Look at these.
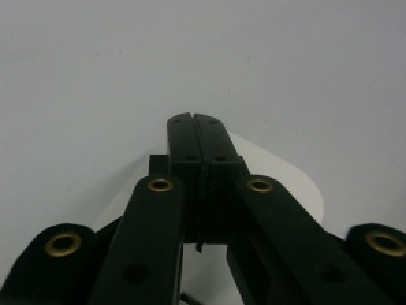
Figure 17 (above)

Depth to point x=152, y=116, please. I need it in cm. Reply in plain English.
About 16.7 cm.
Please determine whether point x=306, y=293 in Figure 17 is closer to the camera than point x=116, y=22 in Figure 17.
Yes.
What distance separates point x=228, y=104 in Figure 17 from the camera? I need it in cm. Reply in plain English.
Point x=228, y=104 in Figure 17 sits about 18.4 cm away.
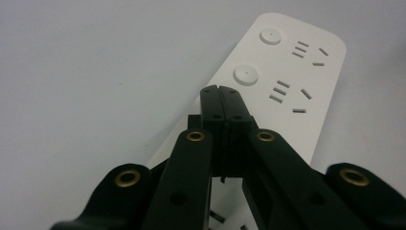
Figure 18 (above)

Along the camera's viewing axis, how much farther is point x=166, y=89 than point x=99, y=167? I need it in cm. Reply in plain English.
Estimated 3.2 cm.
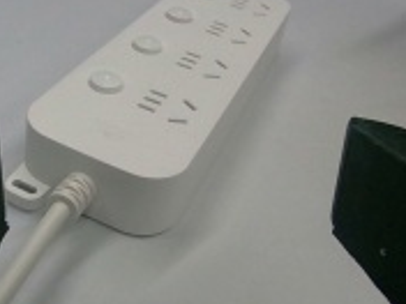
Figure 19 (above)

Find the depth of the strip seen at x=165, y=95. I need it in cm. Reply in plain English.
21.6 cm or so.
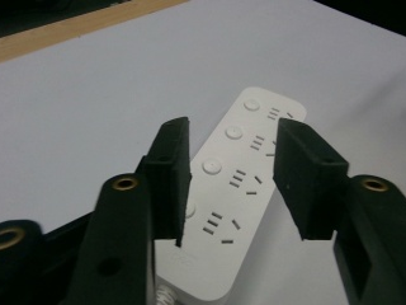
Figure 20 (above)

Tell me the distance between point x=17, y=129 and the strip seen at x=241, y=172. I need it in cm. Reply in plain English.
Around 22.6 cm.
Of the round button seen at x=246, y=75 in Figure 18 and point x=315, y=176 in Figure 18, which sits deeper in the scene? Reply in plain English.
The round button seen at x=246, y=75 in Figure 18 is farther.
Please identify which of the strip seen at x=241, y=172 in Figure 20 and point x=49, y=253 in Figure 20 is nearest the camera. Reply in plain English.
Going with point x=49, y=253 in Figure 20.
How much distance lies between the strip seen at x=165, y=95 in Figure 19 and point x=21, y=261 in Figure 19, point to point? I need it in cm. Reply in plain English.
The distance is about 9.8 cm.
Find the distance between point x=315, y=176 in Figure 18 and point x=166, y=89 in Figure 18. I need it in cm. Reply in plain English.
Close to 12.3 cm.
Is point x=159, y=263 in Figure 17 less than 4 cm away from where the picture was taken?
No.
